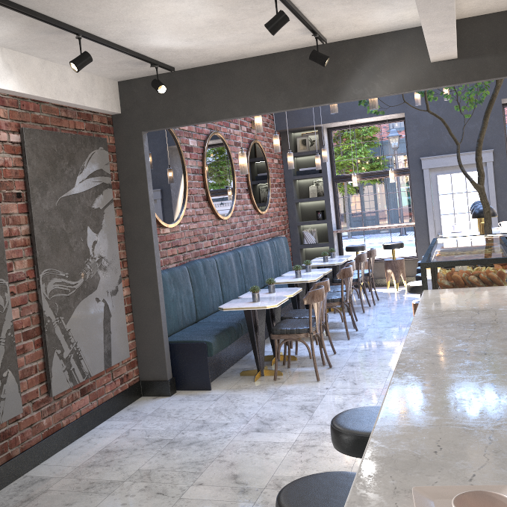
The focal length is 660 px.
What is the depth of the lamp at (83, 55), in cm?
444.5
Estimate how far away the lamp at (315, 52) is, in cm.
509.2
